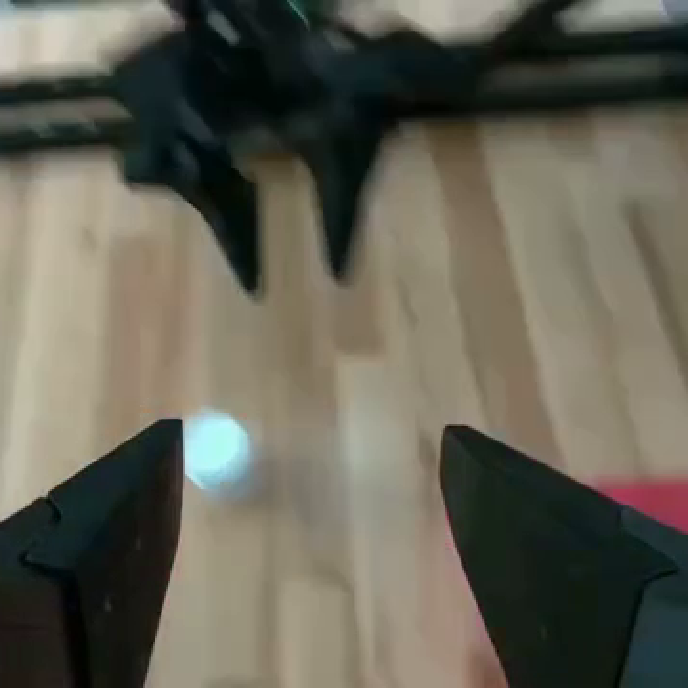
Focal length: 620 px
Q: For alignment with the bottle seen at (215, 453), what lateral step should the arm take?
A: 38 millimetres left.
Q: How deep is the bottle seen at (215, 453) relative to the fingertips, in the gripper's pointing direction?
A: 192 millimetres.
